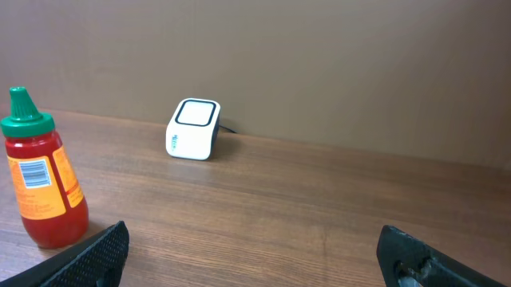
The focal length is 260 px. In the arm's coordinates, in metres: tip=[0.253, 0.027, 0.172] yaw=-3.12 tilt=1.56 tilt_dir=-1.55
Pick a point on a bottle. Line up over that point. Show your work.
Bottle: pixel (52, 203)
Going straight down, the gripper lands: below the picture
Offset right in the picture ≈ -0.200 m
Offset up in the picture ≈ 0.145 m
Picture right, in the arm's axes = (cos(yaw), sin(yaw)) = (cos(-3.12), sin(-3.12)) = (-1.000, -0.022)
Picture up, in the arm's axes = (-sin(yaw), cos(yaw)) = (0.022, -1.000)
Move = offset right × picture right + offset up × picture up = -0.200 × (-1.000, -0.022) + 0.145 × (0.022, -1.000) = (0.203, -0.141) m
Target = tip + move = (0.253, 0.027) + (0.203, -0.141) = (0.456, -0.114) m
Length of the move = √(0.203² + (-0.141)²) = 0.247 m
Lined up before moving (within 0.02 m)? 0.247 ≥ 0.02, so no
